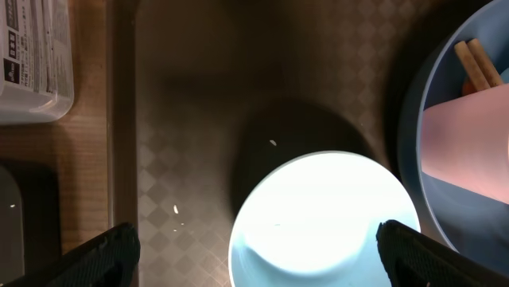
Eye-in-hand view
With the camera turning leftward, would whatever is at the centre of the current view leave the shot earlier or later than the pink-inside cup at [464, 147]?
Later
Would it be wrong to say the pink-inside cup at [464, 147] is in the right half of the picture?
No
